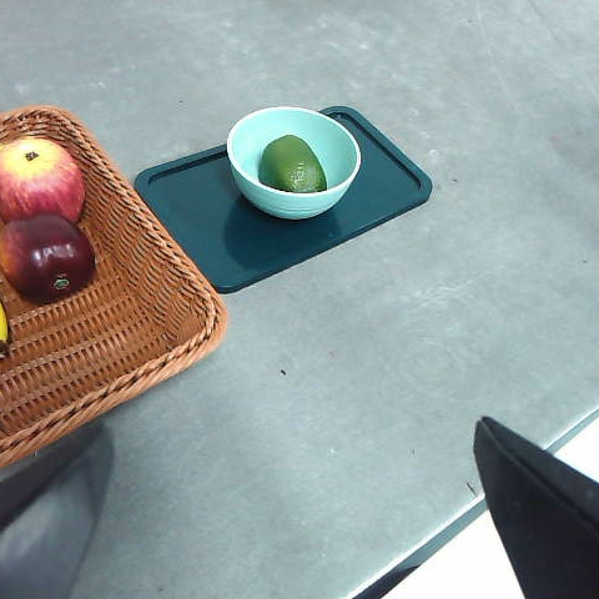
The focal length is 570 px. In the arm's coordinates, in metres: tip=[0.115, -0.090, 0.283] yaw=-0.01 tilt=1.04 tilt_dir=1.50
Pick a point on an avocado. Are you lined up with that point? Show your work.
Avocado: at (293, 164)
Where the gripper would land if lowered vertically: below the image
Offset right in the image ≈ 0.016 m
Offset up in the image ≈ 0.354 m
Image right, in the arm's axes = (cos(yaw), sin(yaw)) = (cos(-0.01), sin(-0.01)) = (1.000, -0.010)
Image up, in the arm's axes = (-sin(yaw), cos(yaw)) = (0.010, 1.000)
Move = offset right · image right + offset up · image up = 0.016 · (1.000, -0.010) + 0.354 · (0.010, 1.000) = (0.020, 0.354) m
Goal = tip + move = (0.115, -0.090) + (0.020, 0.354) = (0.135, 0.264) m
Length of the move = √(0.020² + 0.354²) = 0.355 m
Lined up (within 0.02 m)? 0.355 ≥ 0.02, so no
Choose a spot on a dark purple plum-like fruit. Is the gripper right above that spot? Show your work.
Dark purple plum-like fruit: at (45, 256)
Where the gripper would land if lowered vertically: below the image
Offset right in the image ≈ -0.159 m
Offset up in the image ≈ 0.222 m
Image right, in the arm's axes = (cos(yaw), sin(yaw)) = (cos(-0.01), sin(-0.01)) = (1.000, -0.010)
Image up, in the arm's axes = (-sin(yaw), cos(yaw)) = (0.010, 1.000)
Move = offset right · image right + offset up · image up = -0.159 · (1.000, -0.010) + 0.222 · (0.010, 1.000) = (-0.157, 0.224) m
Goal = tip + move = (0.115, -0.090) + (-0.157, 0.224) = (-0.042, 0.134) m
Length of the move = √((-0.157)² + 0.224²) = 0.274 m
Lined up (within 0.02 m)? 0.274 ≥ 0.02, so no
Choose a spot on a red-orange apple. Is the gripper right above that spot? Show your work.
Red-orange apple: at (35, 179)
Where the gripper would land if lowered vertically: below the image
Offset right in the image ≈ -0.178 m
Offset up in the image ≈ 0.282 m
Image right, in the arm's axes = (cos(yaw), sin(yaw)) = (cos(-0.01), sin(-0.01)) = (1.000, -0.010)
Image up, in the arm's axes = (-sin(yaw), cos(yaw)) = (0.010, 1.000)
Move = offset right · image right + offset up · image up = -0.178 · (1.000, -0.010) + 0.282 · (0.010, 1.000) = (-0.175, 0.284) m
Goal = tip + move = (0.115, -0.090) + (-0.175, 0.284) = (-0.060, 0.194) m
Length of the move = √((-0.175)² + 0.284²) = 0.334 m
Lined up (within 0.02 m)? 0.334 ≥ 0.02, so no
